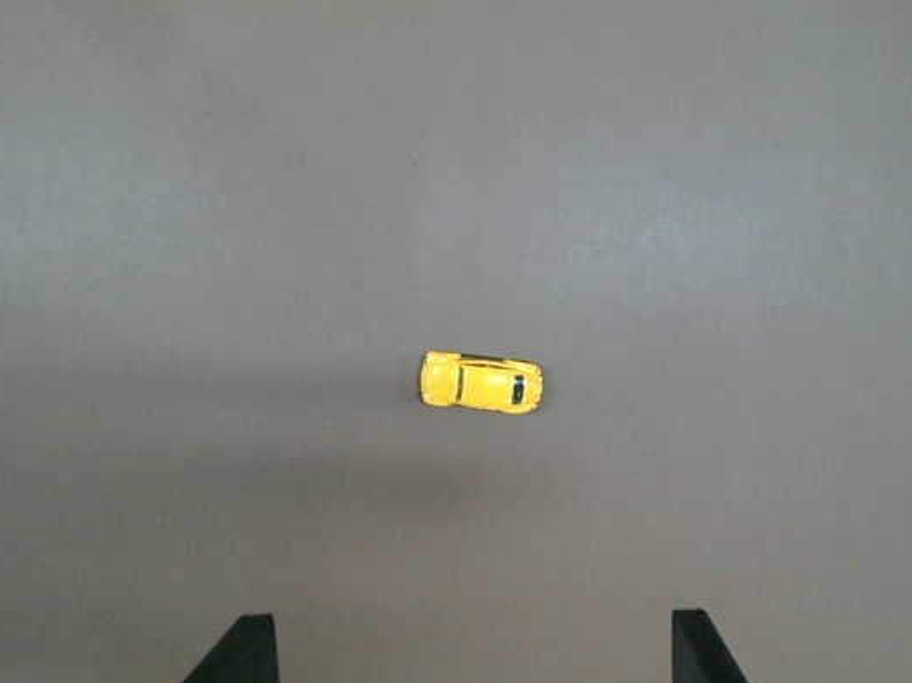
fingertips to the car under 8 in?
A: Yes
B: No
B
